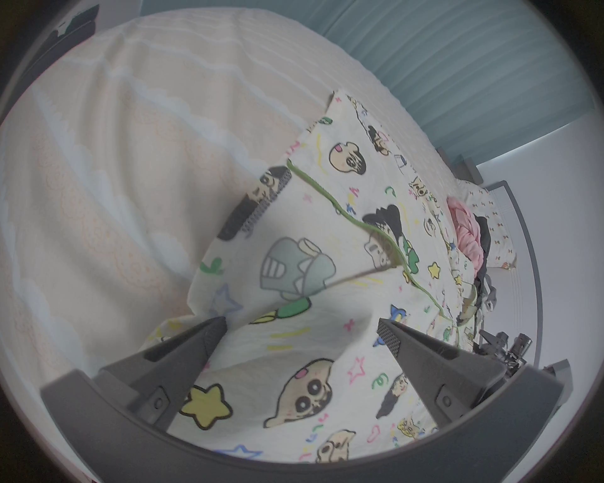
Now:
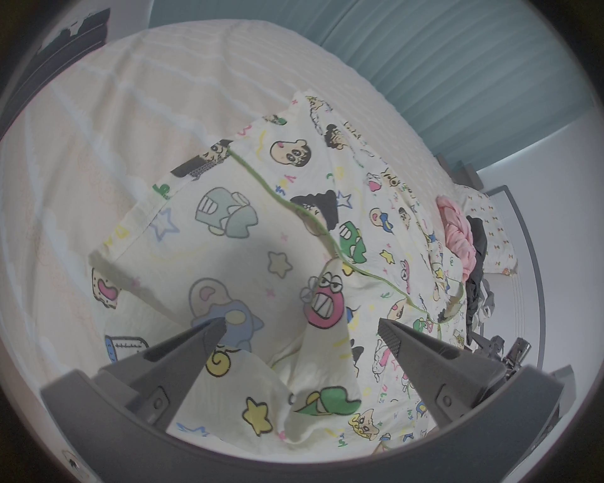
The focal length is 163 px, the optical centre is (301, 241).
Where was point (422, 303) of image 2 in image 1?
[449, 312]
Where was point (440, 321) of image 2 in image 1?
[458, 324]
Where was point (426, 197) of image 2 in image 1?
[441, 201]
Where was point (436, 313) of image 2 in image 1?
[456, 317]
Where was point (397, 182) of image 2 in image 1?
[425, 192]
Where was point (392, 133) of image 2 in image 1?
[407, 133]
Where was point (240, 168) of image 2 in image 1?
[302, 196]
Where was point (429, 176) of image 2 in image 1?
[439, 175]
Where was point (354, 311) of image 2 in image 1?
hidden
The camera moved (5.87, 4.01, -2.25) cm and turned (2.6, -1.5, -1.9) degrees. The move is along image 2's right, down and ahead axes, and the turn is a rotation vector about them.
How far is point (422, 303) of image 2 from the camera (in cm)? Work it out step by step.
Match in image 1: (449, 312)
Lens distortion: too large to triangulate
Depth: about 21.0 cm
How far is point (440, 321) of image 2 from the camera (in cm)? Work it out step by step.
Match in image 1: (458, 324)
Lens distortion: too large to triangulate
Depth: about 23.5 cm
